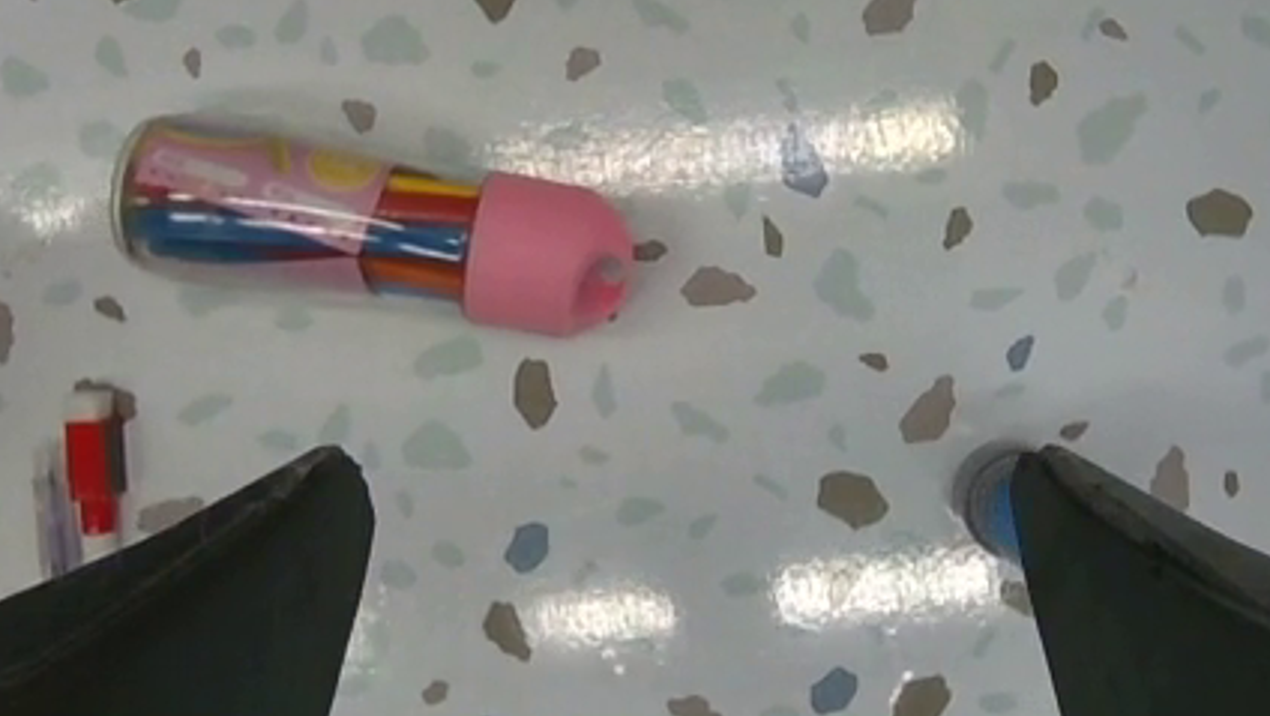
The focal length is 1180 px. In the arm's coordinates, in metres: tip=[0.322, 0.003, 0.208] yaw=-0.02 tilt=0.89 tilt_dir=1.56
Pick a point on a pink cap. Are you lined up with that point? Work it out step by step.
Pink cap: at (549, 253)
Where the gripper would land, going straight down: (707, 393)
Error right in the image ≈ -0.040 m
Error up in the image ≈ 0.038 m
Image right, in the arm's axes = (cos(yaw), sin(yaw)) = (cos(-0.02), sin(-0.02)) = (1.000, -0.020)
Image up, in the arm's axes = (-sin(yaw), cos(yaw)) = (0.020, 1.000)
Move = error right × image right + error up × image up = -0.040 × (1.000, -0.020) + 0.038 × (0.020, 1.000) = (-0.039, 0.039) m
New position = tip + move = (0.322, 0.003) + (-0.039, 0.039) = (0.283, 0.042) m
Length of the move = √((-0.039)² + 0.039²) = 0.055 m
Lined up (within 0.02 m)? 0.055 ≥ 0.02, so no
